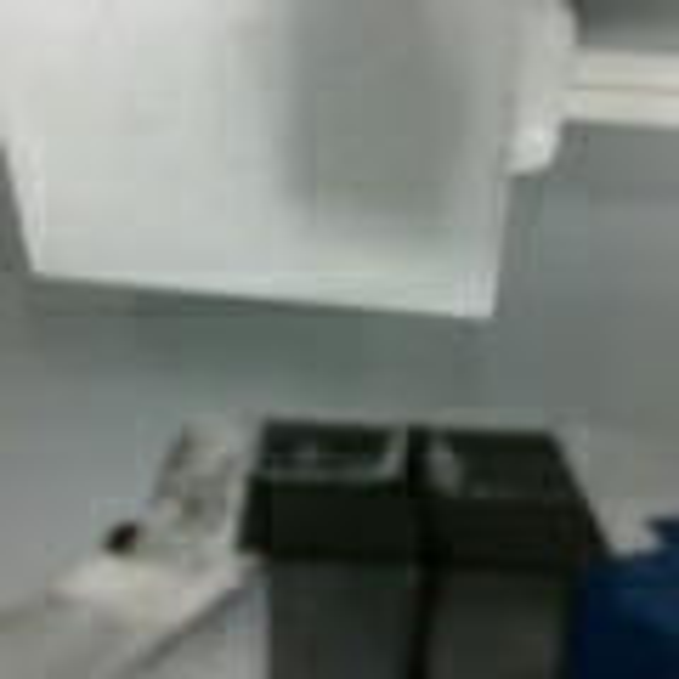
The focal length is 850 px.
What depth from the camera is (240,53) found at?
0.230 feet

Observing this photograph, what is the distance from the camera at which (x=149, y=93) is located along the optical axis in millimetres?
72

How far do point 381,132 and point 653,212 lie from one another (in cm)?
4.8

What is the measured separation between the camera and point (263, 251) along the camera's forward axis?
0.08 metres

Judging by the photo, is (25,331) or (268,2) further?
(25,331)

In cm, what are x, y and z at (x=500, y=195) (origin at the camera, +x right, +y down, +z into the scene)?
(1.2, -1.5, 7.4)

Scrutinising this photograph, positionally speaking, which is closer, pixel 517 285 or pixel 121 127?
pixel 121 127

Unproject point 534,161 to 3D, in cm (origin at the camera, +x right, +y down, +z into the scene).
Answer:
(1.7, -2.1, 8.7)

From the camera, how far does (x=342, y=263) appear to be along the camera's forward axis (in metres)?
0.08

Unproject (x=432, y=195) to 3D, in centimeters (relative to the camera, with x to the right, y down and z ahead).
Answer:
(0.6, -1.5, 7.4)

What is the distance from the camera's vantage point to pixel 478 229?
0.07 metres

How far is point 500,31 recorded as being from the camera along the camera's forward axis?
70 millimetres

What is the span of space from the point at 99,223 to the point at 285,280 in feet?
0.06

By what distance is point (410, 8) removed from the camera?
6.8cm

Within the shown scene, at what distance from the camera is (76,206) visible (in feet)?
0.26

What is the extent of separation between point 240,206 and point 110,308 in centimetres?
4.0

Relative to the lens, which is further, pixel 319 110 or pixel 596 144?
pixel 596 144

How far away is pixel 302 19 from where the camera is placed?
0.07m

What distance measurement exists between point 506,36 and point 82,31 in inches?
1.34

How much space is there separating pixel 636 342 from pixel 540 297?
0.01m

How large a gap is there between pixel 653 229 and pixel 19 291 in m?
0.08
